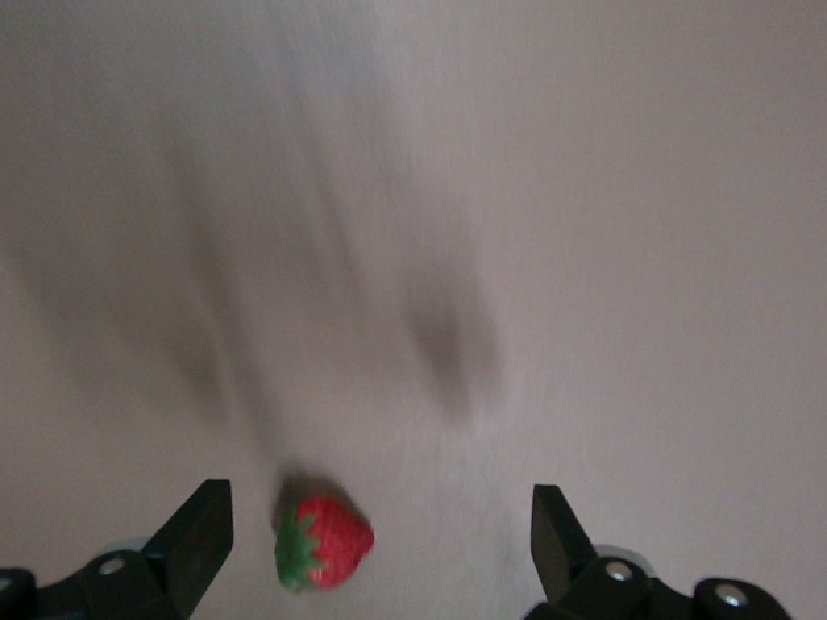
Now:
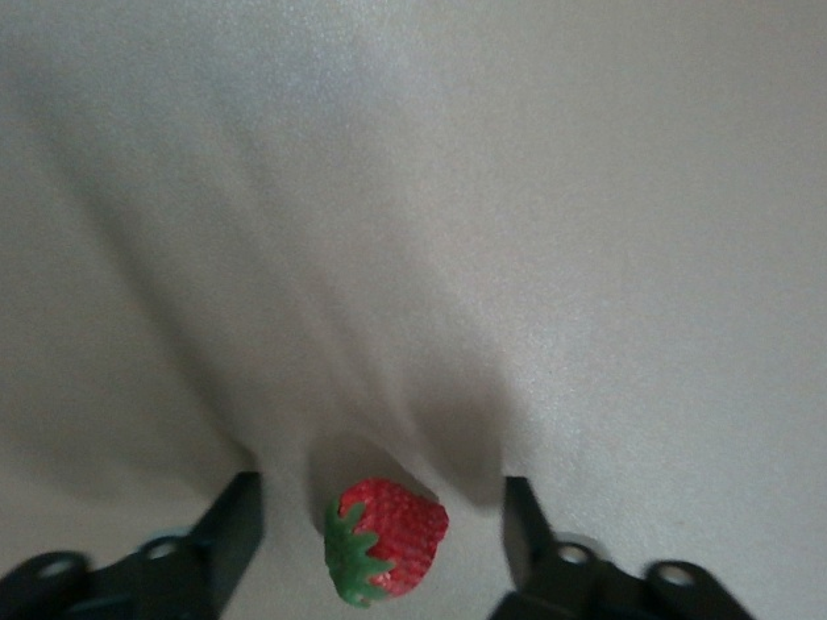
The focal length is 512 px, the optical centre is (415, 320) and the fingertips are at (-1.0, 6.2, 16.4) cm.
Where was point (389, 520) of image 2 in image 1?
[330, 532]
